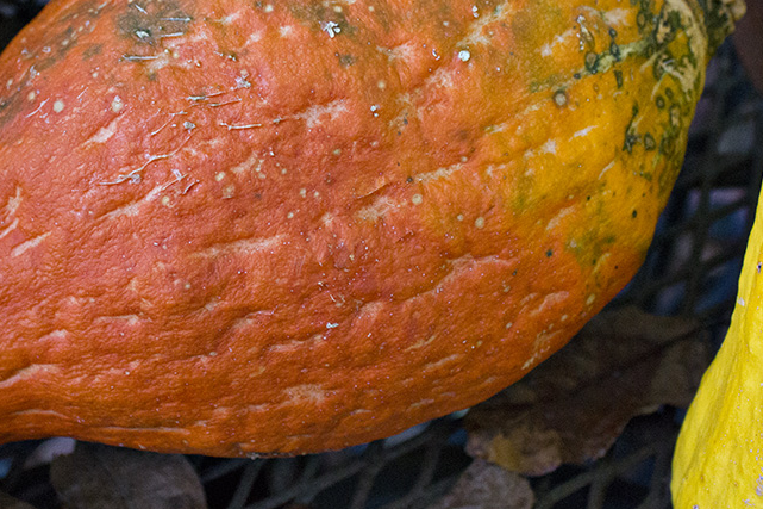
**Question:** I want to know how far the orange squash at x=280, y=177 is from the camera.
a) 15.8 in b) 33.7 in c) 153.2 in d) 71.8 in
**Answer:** a

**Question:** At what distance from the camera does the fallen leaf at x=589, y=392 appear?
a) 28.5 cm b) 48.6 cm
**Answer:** b

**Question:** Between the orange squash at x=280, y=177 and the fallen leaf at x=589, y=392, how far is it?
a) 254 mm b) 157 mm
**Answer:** b

